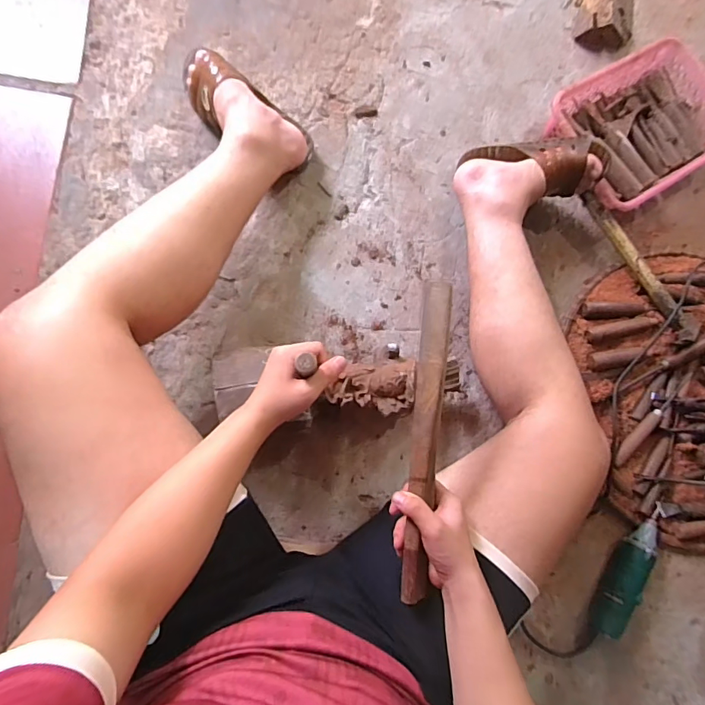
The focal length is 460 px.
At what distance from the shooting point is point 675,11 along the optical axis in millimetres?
882

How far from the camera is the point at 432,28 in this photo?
0.83 metres

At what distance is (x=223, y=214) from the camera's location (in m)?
0.62

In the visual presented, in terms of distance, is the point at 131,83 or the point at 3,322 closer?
the point at 3,322

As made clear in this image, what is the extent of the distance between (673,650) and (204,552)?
0.74 meters

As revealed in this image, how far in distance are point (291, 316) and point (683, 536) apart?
72.3 centimetres

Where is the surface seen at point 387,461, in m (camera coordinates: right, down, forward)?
(0.055, 0.170, 0.704)

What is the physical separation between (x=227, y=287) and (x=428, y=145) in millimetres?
421

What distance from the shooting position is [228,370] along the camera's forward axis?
60.6 cm

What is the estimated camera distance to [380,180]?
791 mm

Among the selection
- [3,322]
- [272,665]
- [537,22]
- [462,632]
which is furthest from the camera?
[537,22]

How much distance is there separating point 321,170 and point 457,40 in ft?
1.13

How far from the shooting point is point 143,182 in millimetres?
759

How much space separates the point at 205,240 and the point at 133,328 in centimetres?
14.2

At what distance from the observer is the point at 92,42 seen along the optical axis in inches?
31.56

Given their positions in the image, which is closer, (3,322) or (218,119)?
(3,322)

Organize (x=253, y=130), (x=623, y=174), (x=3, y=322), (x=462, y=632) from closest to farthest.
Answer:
1. (x=462, y=632)
2. (x=3, y=322)
3. (x=253, y=130)
4. (x=623, y=174)

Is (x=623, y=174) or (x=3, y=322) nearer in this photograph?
(x=3, y=322)

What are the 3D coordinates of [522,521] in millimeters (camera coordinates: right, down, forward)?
(197, 196, 516)

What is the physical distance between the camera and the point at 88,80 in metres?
0.79

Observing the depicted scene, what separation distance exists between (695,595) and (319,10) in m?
1.16

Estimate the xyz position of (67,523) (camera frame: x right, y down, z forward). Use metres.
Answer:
(-0.276, 0.167, 0.449)

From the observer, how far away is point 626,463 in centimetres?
72.3
